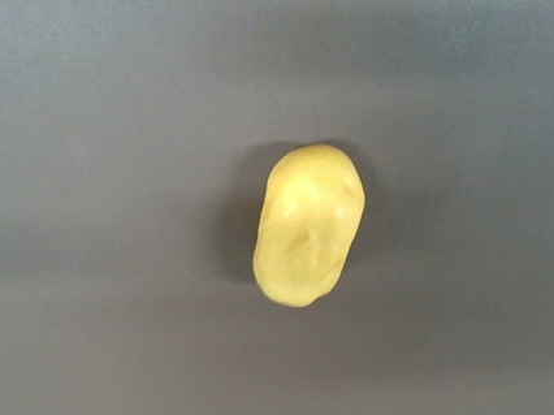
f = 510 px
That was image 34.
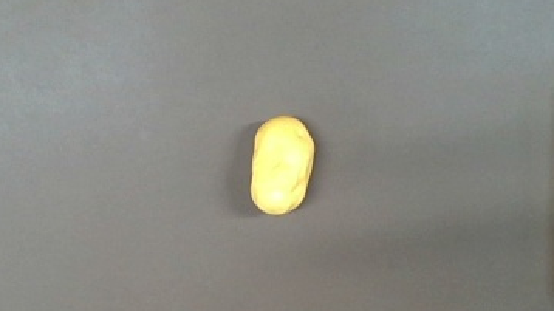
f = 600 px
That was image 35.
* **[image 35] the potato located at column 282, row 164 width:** 5.8 cm.
